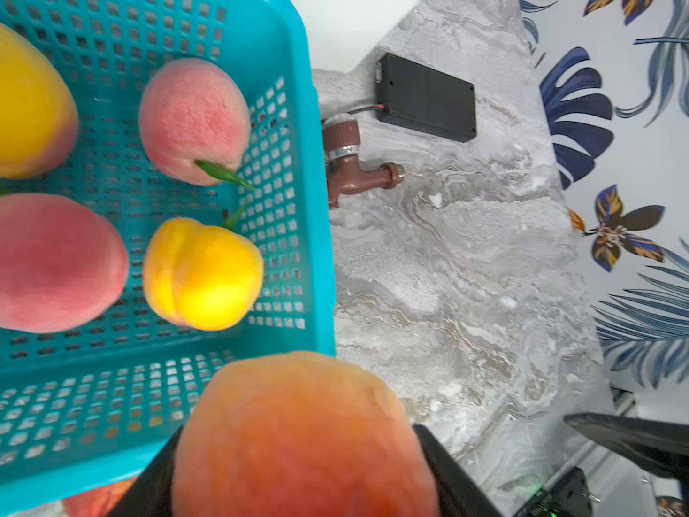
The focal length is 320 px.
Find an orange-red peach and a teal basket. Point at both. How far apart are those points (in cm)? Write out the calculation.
Orange-red peach: at (38, 253), depth ≈ 16.2 cm
Teal basket: at (7, 419), depth ≈ 17.6 cm
Difference in the image plane ≈ 9.2 cm
Depth difference = 17.6 - 16.2 = 1.4 cm
Distance = √(difference in the image plane² + depth difference²) = √(9.2² + 1.4²) = 9.3 cm
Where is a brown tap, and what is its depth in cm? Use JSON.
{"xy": [348, 179], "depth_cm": 31.9}
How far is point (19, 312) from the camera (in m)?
0.161
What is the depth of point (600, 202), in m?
0.544
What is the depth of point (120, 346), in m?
0.242
